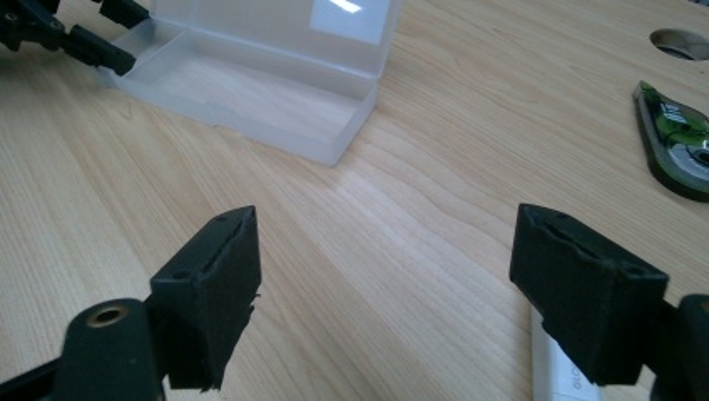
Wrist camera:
### How far is it from point (62, 40) over to point (674, 263), in cm?
I get 39.6 cm.

### depth of point (62, 40)
[cm]
Maybe 24.4 cm.

### From the camera, how far is point (291, 261), in cm?
About 19.1 cm.

### Please compute the straight-line distance between point (661, 314) and point (699, 264). [cm]
That's roughly 17.8 cm.

### need distance point (291, 261) to point (94, 62)
[cm]
They're about 21.1 cm apart.

### what depth is point (94, 62) at
[cm]
It's roughly 25.7 cm from the lens.

### Find the distance between point (699, 264) and the camera. [cm]
Its depth is about 18.9 cm.

